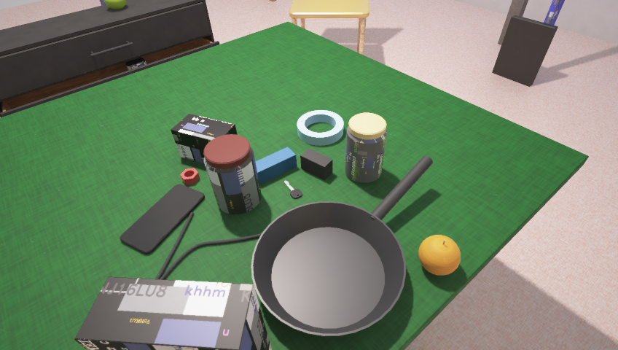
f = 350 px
**is the spot at column 331, row 328 behind the key at column 294, row 192 depth-wise
Answer yes or no.**
no

**Work out how far the jar at column 232, row 173 is from the camera's viewpoint.**
60.7 centimetres

**Compare the block at column 316, row 164 with the spot at column 346, row 336: which one is closer to the camera?**
the spot at column 346, row 336

**Estimate how far from the lens the spot at column 313, row 154 is.**
74.7 centimetres

